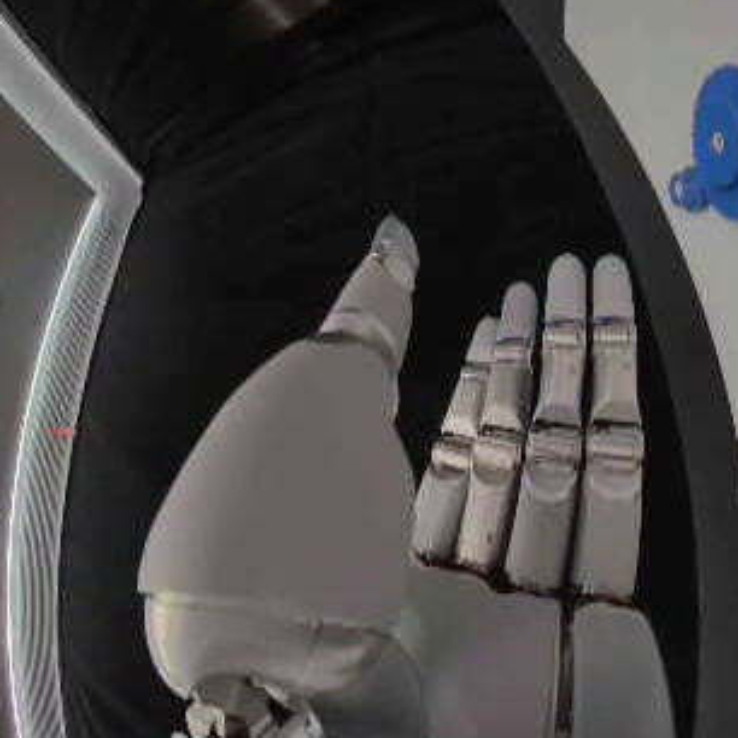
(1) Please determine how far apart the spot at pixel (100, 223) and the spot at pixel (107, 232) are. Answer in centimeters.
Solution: approx. 5 centimeters
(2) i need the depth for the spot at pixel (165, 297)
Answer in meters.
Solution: approx. 1.05 meters
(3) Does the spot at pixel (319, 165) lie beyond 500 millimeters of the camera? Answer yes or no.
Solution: yes
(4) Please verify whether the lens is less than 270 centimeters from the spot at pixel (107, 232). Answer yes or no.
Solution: yes
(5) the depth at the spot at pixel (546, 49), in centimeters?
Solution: approx. 27 centimeters
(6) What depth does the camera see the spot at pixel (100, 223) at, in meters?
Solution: approx. 1.21 meters
